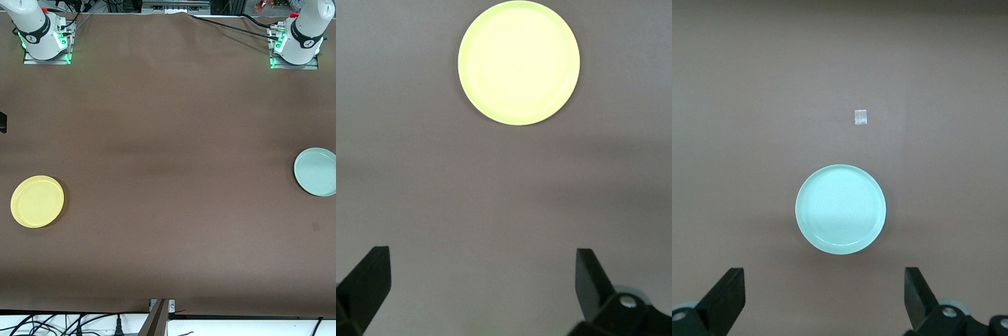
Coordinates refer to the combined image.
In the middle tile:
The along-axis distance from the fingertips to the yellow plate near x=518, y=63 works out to 35 centimetres.
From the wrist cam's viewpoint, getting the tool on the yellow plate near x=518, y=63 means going up.
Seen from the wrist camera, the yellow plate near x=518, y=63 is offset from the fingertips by 3 centimetres right.
